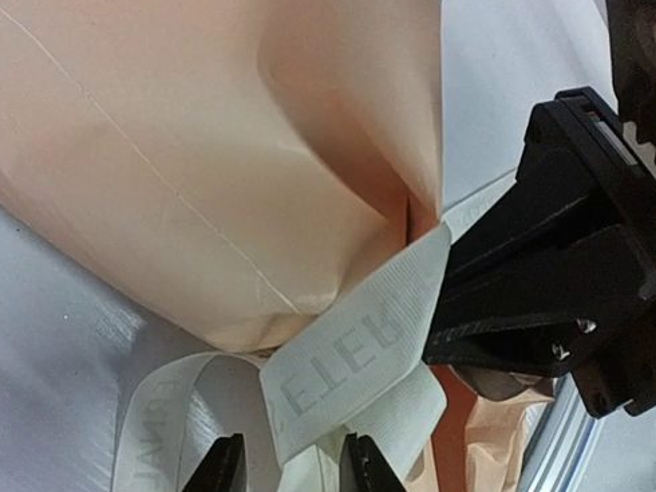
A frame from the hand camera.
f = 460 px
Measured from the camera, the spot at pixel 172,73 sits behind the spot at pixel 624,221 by 3.9 cm.
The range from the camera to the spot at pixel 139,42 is 13.9 cm.
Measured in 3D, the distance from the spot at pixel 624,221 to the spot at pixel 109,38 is 17.1 cm.
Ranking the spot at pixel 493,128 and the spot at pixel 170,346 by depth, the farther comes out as the spot at pixel 493,128.
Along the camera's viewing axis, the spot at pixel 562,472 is 30.2 cm out.
